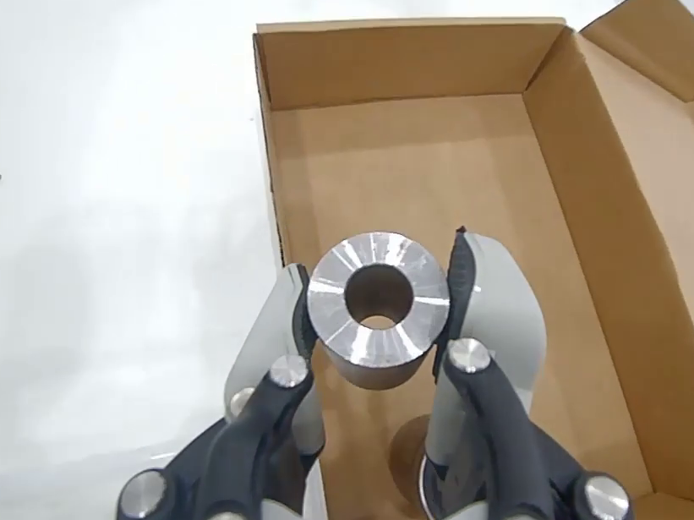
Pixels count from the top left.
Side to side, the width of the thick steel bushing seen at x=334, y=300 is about 4 centimetres.
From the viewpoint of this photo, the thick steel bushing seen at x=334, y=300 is 11 centimetres away.
